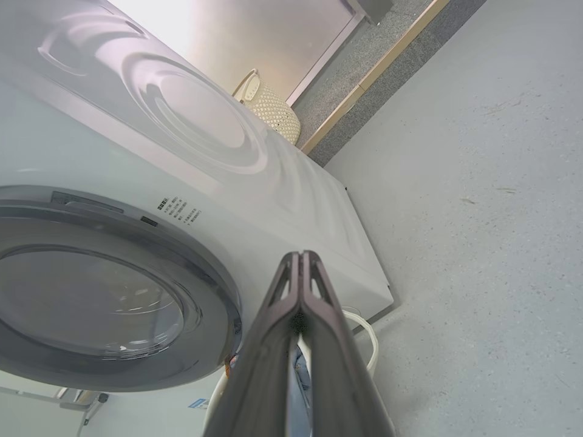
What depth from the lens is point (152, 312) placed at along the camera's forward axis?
0.57 m

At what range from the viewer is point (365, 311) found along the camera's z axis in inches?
23.30

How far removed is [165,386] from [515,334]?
63.3cm

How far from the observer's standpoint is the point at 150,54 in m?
0.55

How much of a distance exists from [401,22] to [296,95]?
479mm

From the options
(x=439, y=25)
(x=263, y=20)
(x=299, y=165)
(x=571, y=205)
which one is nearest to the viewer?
(x=571, y=205)

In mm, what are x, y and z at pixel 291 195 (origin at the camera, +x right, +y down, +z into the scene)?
(-1, -44, 585)

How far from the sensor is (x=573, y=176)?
1.539 ft

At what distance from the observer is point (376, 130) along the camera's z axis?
1.00 m

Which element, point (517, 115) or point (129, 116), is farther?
point (517, 115)

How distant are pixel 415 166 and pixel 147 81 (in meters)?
0.63

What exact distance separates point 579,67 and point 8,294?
112.5 centimetres

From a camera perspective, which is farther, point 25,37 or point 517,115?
point 517,115

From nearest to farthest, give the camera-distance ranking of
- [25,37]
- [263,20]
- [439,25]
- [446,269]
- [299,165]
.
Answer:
[25,37], [446,269], [299,165], [439,25], [263,20]

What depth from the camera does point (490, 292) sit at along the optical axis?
486 millimetres

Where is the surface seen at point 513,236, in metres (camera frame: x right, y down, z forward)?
(0.384, 0.031, 0.502)

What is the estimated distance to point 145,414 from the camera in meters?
1.28

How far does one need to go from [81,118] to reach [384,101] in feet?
3.10

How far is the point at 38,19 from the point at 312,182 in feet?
1.79

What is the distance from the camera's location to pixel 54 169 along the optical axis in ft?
1.13

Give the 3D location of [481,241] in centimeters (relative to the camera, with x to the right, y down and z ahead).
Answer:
(35.2, 4.4, 54.1)

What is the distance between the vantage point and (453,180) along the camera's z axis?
65.8 centimetres

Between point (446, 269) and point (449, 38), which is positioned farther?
point (449, 38)
